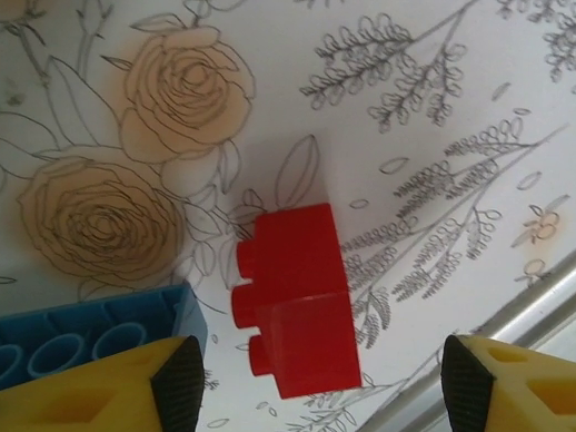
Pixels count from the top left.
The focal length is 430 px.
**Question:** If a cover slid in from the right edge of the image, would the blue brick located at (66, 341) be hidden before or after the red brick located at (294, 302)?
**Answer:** after

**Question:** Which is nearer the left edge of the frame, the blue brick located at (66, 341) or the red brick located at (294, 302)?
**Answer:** the blue brick

